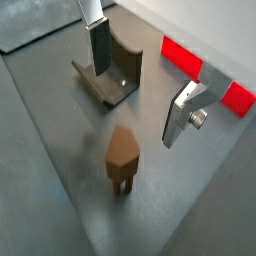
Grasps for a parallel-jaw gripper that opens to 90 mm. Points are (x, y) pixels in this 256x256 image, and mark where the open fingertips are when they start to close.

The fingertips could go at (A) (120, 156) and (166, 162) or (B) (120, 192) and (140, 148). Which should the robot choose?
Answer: B

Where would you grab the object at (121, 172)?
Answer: [[99, 162], [146, 163]]

